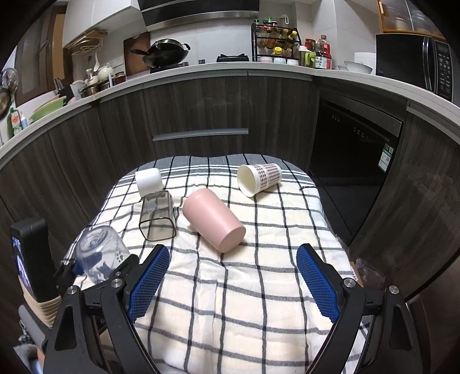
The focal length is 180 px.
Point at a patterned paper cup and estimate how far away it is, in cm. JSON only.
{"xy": [259, 178], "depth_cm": 37.9}
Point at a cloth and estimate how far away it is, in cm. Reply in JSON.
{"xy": [259, 302], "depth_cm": 22.4}
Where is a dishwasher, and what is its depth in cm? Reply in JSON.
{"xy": [354, 152], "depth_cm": 57.6}
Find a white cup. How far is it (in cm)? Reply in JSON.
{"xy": [149, 179], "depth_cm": 39.9}
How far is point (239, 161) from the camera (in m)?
0.548
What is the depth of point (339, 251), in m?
0.280
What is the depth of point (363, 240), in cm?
52.9
